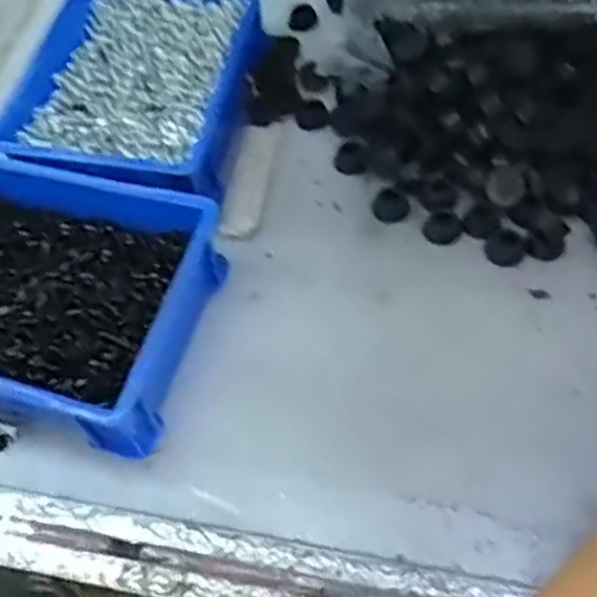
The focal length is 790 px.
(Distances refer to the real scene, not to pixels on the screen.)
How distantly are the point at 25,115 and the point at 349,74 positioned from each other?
0.736 feet

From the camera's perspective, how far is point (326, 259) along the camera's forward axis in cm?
51.1

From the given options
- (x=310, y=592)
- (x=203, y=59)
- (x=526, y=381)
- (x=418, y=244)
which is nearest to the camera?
(x=310, y=592)

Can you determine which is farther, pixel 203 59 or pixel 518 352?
pixel 203 59

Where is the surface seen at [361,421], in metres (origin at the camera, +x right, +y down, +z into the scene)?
(0.036, 0.070, 0.459)

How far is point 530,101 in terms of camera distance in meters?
0.505

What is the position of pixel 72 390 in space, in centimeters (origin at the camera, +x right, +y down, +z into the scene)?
(-12.4, 5.0, 44.0)

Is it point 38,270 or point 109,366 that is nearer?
point 109,366

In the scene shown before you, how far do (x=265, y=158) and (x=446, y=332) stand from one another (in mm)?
174

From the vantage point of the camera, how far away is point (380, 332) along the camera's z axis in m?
0.484

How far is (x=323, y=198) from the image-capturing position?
0.537 m

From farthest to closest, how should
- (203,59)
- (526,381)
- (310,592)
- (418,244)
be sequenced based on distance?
(203,59), (418,244), (526,381), (310,592)

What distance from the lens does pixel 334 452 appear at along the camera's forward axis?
0.450 m

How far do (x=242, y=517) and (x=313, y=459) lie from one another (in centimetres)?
5.0

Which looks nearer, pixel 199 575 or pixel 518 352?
pixel 199 575

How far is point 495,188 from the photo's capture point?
501 mm

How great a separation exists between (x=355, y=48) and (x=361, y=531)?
0.319 metres

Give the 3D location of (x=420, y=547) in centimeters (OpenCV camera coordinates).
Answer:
(6.4, 12.9, 42.1)

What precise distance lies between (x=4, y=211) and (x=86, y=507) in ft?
0.653

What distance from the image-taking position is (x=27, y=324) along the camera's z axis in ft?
1.582

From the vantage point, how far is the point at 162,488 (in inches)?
17.60

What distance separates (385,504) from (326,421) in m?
0.057

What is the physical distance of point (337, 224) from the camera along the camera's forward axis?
0.522 metres
